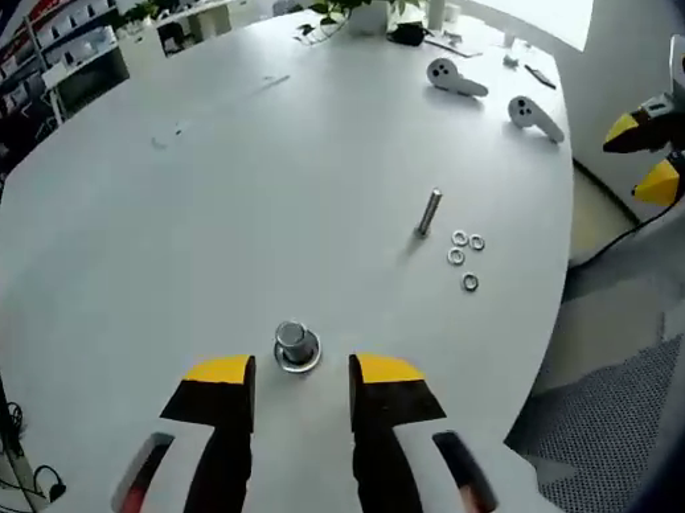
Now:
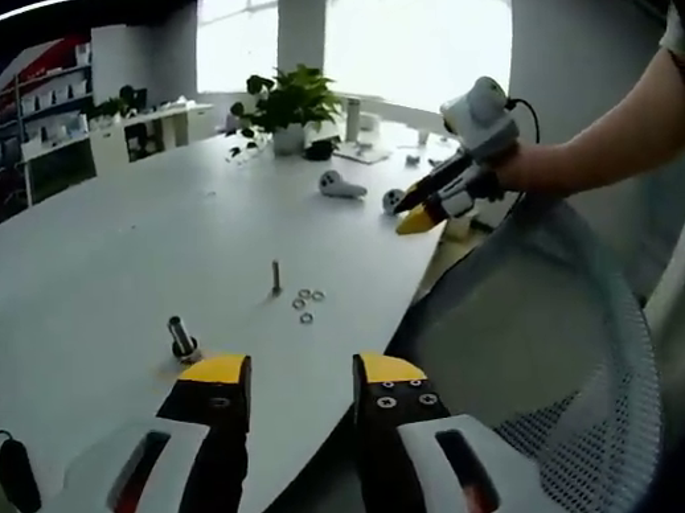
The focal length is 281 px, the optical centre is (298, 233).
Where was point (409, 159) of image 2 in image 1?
[507, 60]
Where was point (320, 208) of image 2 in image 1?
[435, 105]
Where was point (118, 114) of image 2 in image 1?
[148, 17]
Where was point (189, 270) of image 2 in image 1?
[277, 195]
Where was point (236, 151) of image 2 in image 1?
[306, 28]
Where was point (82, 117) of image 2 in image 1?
[108, 28]
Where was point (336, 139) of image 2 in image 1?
[421, 25]
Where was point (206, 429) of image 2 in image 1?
on the gripper
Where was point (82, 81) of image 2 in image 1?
out of view
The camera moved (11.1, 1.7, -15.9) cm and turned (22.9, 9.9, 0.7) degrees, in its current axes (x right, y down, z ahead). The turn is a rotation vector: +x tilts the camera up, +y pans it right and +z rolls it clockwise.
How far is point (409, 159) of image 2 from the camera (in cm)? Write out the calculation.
Match in image 1: (507, 60)
Lens distortion: too large to triangulate
Estimated depth ≈ 103.8 cm
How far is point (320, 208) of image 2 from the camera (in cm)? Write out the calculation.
Match in image 1: (435, 105)
Lens distortion: too large to triangulate
Estimated depth ≈ 66.4 cm
